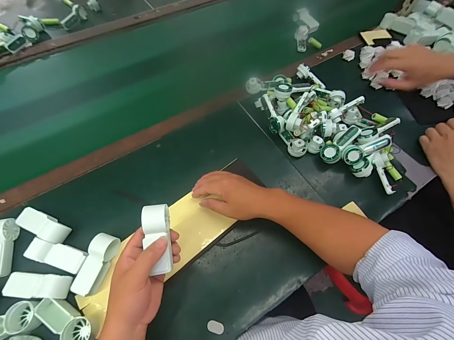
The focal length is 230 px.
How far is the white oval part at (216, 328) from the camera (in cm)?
35.9
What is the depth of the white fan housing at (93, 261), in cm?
37.9
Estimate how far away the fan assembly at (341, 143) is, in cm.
48.2
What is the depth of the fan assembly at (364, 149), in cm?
47.1
